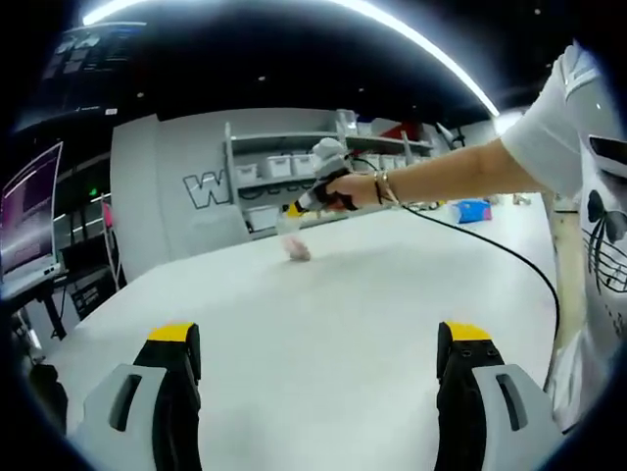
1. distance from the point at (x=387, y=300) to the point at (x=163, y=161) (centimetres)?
I'd say 307.7 centimetres.
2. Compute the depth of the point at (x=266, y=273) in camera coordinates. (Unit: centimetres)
Maybe 44.5 centimetres.
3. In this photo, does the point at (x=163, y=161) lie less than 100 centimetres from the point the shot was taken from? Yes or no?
no
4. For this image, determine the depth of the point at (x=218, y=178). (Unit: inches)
Roughly 101.0 inches from the viewpoint.
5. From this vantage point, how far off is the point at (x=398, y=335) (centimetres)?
I'd say 16.2 centimetres.
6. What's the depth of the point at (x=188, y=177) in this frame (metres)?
Close to 2.336 metres.
